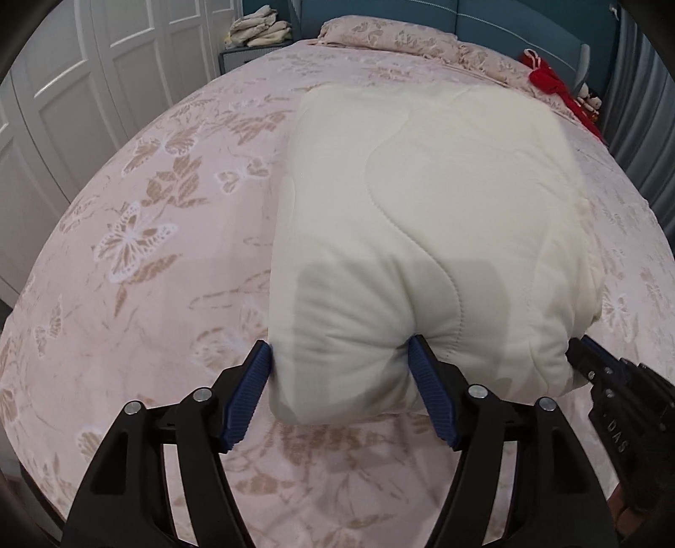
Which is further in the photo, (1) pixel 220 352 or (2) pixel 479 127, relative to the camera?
(1) pixel 220 352

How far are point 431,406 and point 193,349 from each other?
16.3cm

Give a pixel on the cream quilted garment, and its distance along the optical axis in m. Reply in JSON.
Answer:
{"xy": [422, 218], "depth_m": 0.105}

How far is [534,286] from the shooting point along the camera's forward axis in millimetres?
96

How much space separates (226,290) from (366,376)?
136 mm

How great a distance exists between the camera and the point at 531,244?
0.099 metres

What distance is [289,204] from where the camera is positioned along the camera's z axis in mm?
126

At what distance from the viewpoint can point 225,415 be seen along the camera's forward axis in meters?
0.066

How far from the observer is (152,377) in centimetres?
14.7

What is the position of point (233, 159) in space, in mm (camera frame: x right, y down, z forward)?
(-132, -145, 288)

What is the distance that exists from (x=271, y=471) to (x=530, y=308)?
0.563 feet

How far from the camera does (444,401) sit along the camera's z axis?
0.072 m

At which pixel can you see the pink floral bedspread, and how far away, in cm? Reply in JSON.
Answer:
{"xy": [139, 235], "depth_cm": 21.6}

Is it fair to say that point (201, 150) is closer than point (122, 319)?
No

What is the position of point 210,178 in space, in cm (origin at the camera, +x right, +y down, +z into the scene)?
(-15.0, -11.3, 26.7)

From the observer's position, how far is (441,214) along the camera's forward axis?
0.345ft

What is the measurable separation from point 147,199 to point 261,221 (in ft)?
0.555

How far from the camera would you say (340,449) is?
136 mm

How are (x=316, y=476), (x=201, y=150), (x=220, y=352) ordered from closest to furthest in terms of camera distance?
1. (x=316, y=476)
2. (x=220, y=352)
3. (x=201, y=150)
